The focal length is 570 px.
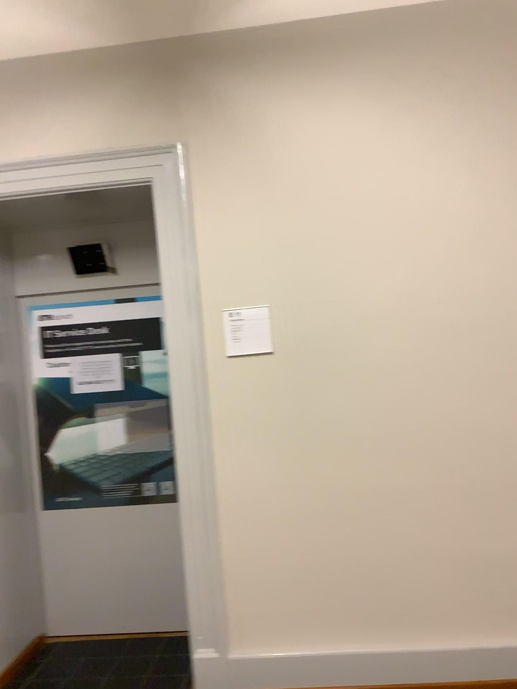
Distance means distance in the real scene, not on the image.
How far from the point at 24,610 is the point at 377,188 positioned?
2828 millimetres

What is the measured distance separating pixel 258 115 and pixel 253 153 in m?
0.17

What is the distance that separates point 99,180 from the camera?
2594 mm

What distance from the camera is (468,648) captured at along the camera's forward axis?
96.5 inches

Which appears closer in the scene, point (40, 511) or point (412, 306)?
point (412, 306)

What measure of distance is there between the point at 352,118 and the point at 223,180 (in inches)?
25.2

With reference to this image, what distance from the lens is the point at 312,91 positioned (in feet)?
8.45

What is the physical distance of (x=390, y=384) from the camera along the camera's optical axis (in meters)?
2.52

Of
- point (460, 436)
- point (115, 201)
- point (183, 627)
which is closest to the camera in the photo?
point (460, 436)

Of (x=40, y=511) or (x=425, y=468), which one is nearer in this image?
(x=425, y=468)

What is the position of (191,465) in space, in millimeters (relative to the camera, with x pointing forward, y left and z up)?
(2549, 294, -573)

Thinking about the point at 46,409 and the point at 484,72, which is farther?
the point at 46,409

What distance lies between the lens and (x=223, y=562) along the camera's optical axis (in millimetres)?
2576

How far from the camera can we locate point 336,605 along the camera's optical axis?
2531 mm

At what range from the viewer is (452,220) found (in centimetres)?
251

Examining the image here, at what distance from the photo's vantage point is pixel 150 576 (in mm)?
3250

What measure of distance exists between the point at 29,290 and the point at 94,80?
125cm

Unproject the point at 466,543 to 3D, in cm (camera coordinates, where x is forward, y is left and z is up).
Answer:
(249, -91, -90)

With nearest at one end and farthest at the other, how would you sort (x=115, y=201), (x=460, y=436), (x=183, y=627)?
(x=460, y=436) < (x=115, y=201) < (x=183, y=627)

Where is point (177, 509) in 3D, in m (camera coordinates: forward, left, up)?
(2.73, 0.38, -0.82)

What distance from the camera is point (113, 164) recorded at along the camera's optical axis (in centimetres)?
260

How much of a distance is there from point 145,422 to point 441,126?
2158 mm

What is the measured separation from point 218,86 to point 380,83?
2.39 feet
